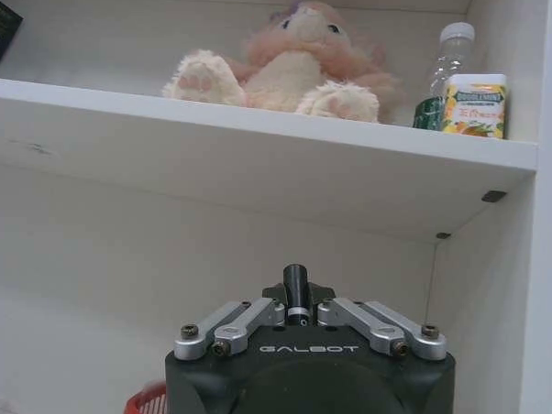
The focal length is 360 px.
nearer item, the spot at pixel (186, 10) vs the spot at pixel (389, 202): The spot at pixel (389, 202)
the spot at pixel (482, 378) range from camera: 23 centimetres
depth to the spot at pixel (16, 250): 53 centimetres
